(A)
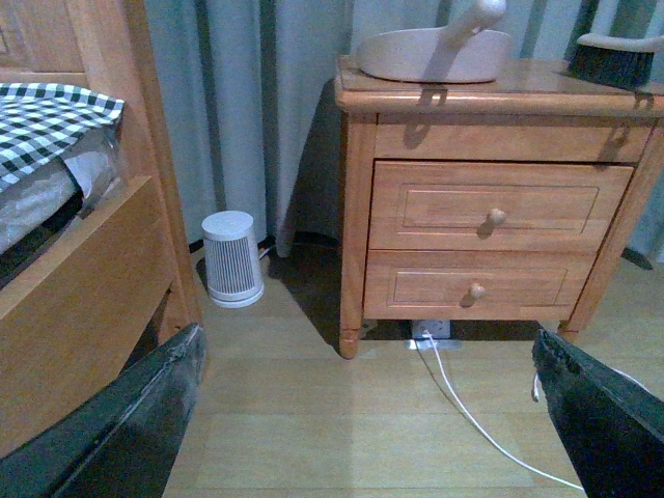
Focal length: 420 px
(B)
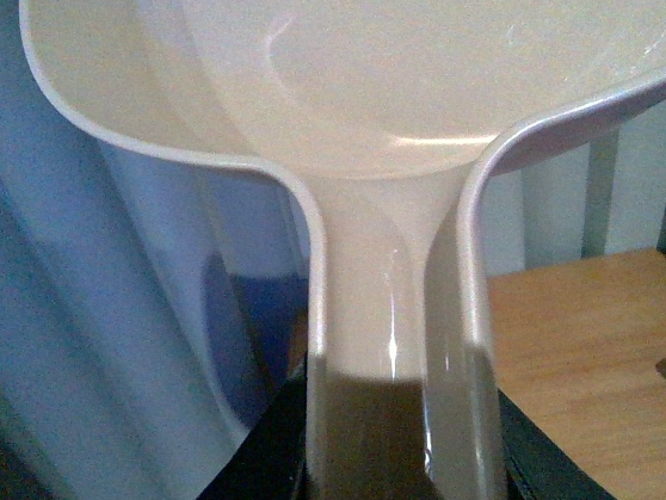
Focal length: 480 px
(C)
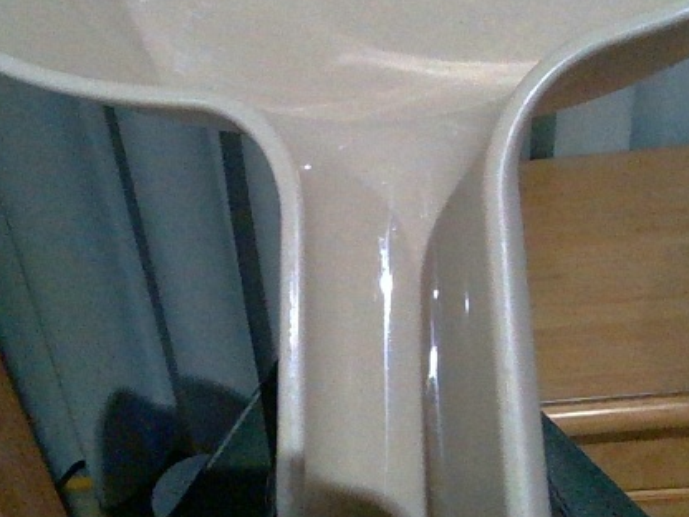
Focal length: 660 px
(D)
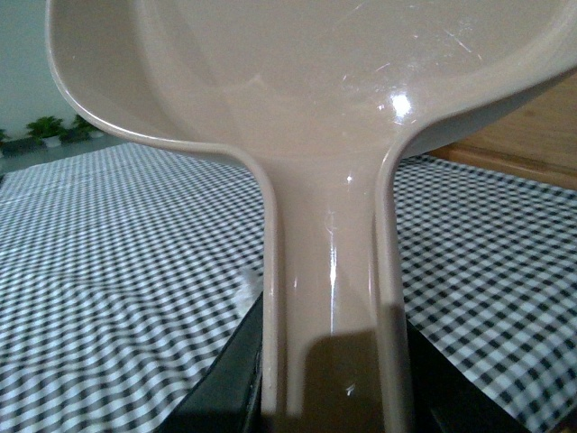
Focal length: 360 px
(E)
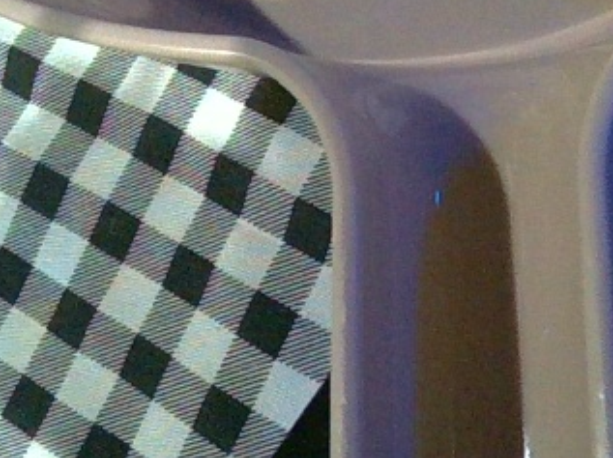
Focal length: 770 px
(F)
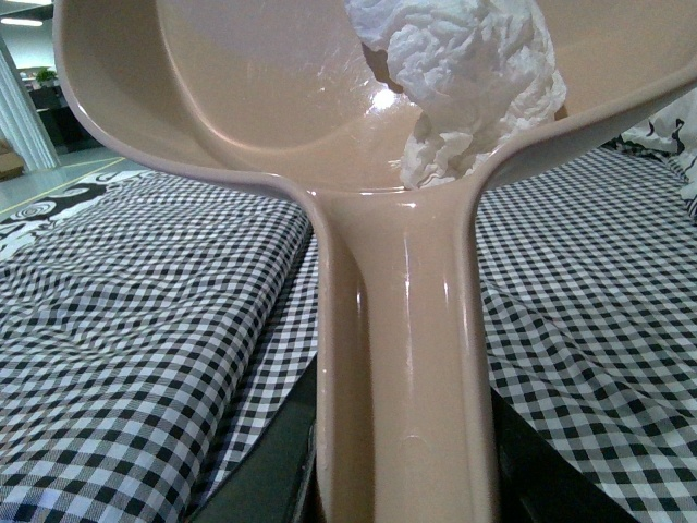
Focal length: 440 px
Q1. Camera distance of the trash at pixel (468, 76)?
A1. ~12.4 cm

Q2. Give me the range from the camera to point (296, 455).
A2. ~6.6 cm

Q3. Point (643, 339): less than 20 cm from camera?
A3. no

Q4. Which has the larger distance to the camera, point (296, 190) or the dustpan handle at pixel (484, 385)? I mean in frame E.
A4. point (296, 190)

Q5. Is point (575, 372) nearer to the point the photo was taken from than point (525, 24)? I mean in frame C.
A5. no

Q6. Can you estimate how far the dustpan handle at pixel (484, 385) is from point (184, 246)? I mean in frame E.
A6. ~9.3 cm

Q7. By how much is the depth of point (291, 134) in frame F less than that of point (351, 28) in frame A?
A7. 66.1 cm

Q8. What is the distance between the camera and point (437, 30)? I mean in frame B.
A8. ~16.2 cm

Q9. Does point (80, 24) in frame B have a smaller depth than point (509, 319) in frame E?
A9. no

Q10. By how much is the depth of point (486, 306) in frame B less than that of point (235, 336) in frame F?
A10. 41.5 cm

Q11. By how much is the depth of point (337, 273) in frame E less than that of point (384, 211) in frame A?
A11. 56.8 cm

